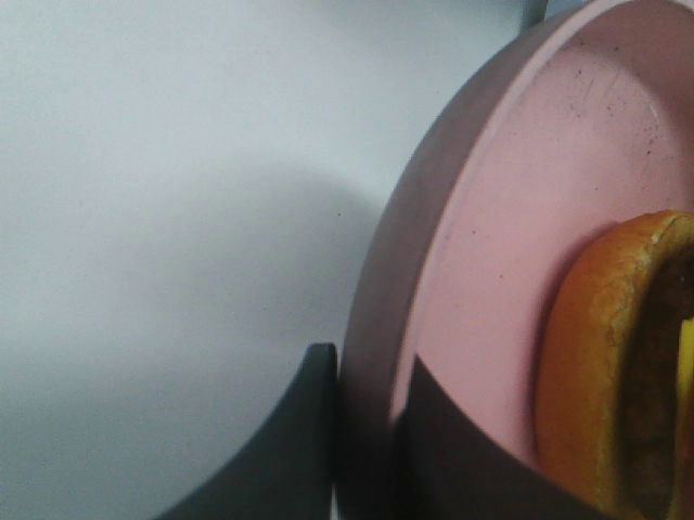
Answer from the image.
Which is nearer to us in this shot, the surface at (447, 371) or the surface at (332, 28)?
Pretty sure it's the surface at (447, 371).
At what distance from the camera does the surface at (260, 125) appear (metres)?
Somewhere near 0.262 m.
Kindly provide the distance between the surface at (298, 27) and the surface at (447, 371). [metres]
It's about 0.198 m.
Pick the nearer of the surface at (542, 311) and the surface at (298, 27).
The surface at (542, 311) is nearer the lens.
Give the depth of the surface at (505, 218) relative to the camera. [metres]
Looks like 0.155 m.
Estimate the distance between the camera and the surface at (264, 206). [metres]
About 0.261 m.
